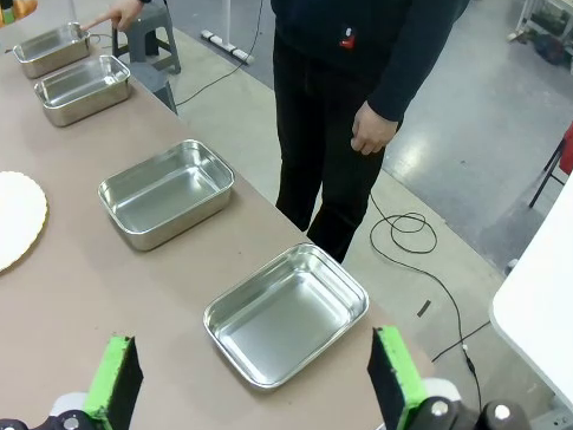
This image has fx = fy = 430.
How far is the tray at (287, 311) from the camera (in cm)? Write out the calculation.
Real size ≈ 18.5 cm
Opposite edges: (229, 359), (341, 265)
Size in pixels = sqrt((341 - 229)^2 + (359 - 265)^2) = 146 px
Distance from the camera = focal length * real size / size in pixels = 430 * 18.5 / 146 = 54.5 cm
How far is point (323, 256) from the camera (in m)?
0.550
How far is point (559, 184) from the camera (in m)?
1.918
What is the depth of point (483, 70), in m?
2.627
